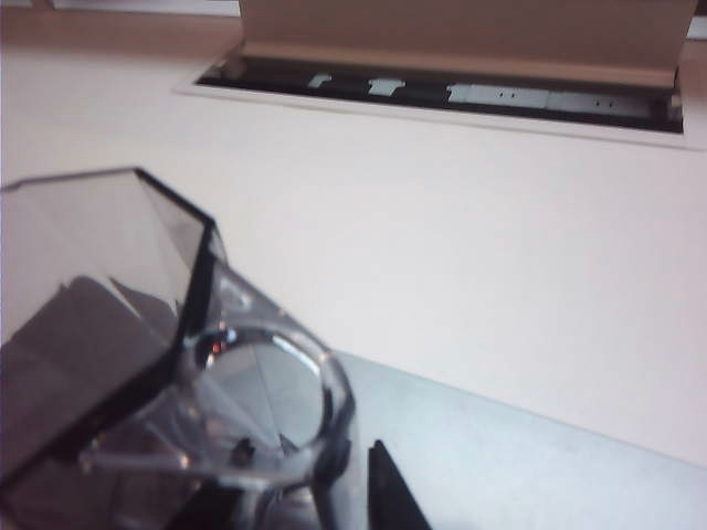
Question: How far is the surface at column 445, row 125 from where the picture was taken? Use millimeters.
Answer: 352 millimeters

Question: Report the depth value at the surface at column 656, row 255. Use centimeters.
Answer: 25.1 centimeters

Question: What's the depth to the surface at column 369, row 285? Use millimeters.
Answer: 256 millimeters

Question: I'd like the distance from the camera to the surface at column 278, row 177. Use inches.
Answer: 13.0 inches

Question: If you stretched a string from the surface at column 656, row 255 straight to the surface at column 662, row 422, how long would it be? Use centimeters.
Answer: 9.3 centimeters

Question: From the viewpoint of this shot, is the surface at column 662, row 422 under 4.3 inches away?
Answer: no

